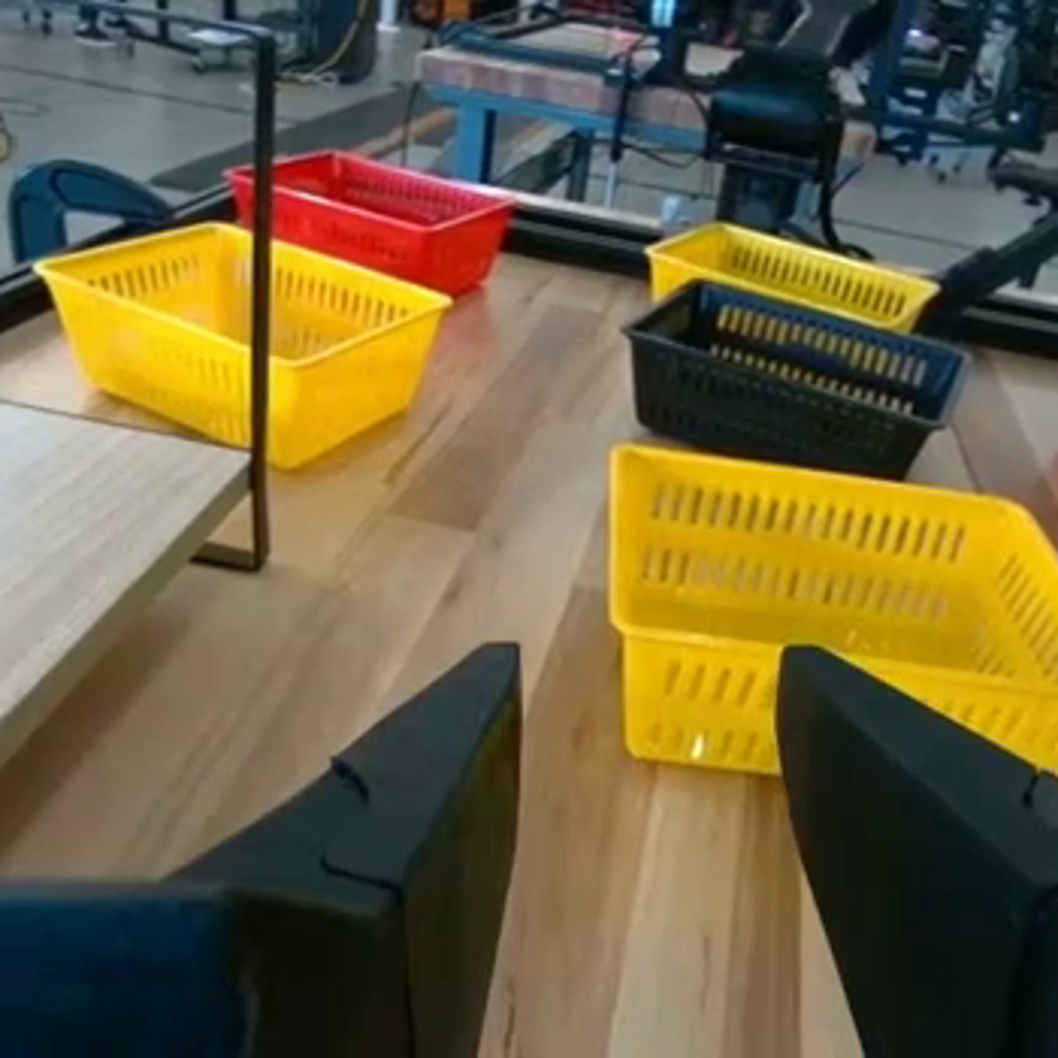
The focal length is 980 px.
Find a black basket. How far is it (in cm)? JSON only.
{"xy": [769, 379], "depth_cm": 43.9}
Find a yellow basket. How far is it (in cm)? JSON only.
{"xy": [911, 575], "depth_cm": 36.4}
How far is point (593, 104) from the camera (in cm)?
159.3
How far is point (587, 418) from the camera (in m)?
0.497
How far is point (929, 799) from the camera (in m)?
0.071
